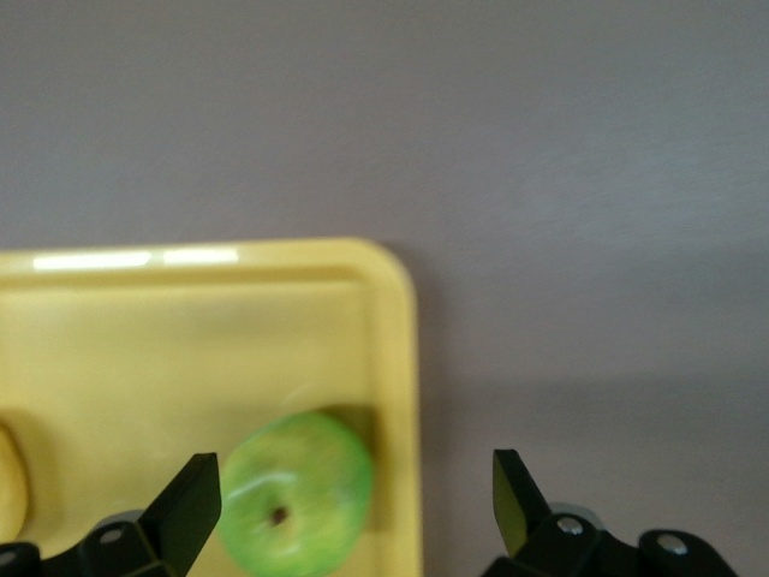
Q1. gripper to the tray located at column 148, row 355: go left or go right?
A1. left

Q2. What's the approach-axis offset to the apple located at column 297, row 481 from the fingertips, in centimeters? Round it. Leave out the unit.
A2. 5

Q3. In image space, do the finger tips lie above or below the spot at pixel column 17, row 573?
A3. above

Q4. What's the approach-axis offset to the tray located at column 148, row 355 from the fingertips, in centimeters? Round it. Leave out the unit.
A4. 13

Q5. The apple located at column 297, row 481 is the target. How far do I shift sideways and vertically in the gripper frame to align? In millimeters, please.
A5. left: 31, then down: 37

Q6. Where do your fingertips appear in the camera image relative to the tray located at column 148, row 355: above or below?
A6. below

